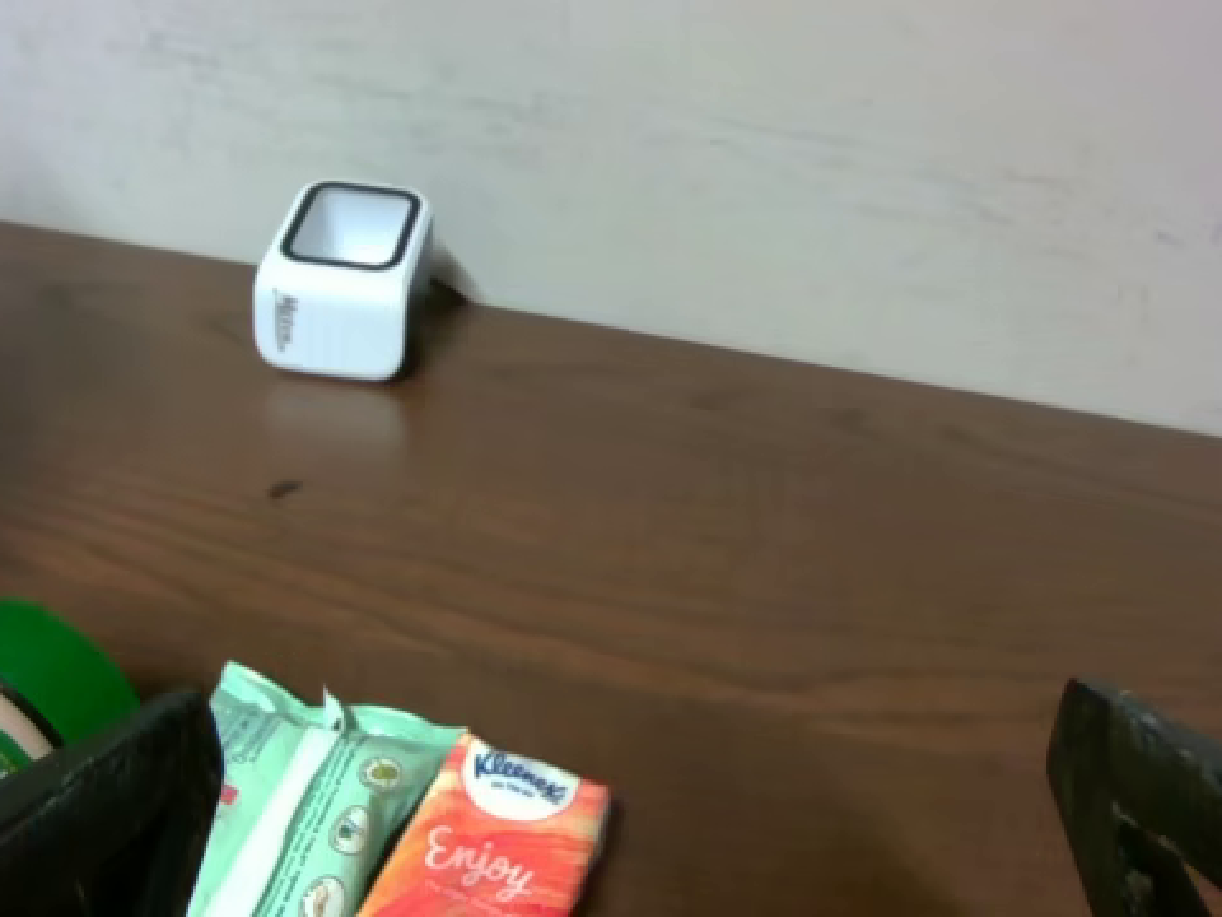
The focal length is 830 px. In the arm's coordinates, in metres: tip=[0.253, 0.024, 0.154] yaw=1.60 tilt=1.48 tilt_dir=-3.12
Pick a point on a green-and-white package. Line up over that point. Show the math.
Green-and-white package: pixel (332, 765)
Where the gripper would land: below the picture
Error right in the picture ≈ -0.070 m
Error up in the picture ≈ 0.095 m
Picture right, in the arm's axes = (cos(yaw), sin(yaw)) = (cos(1.60), sin(1.60)) = (-0.029, 1.000)
Picture up, in the arm's axes = (-sin(yaw), cos(yaw)) = (-1.000, -0.029)
Move = error right · picture right + error up · picture up = -0.070 · (-0.029, 1.000) + 0.095 · (-1.000, -0.029) = (-0.093, -0.073) m
Target = tip + move = (0.253, 0.024) + (-0.093, -0.073) = (0.160, -0.049) m
Distance to move = √((-0.093)² + (-0.073)²) = 0.118 m
Lined up before the move (within 0.02 m)? 0.118 ≥ 0.02, so no
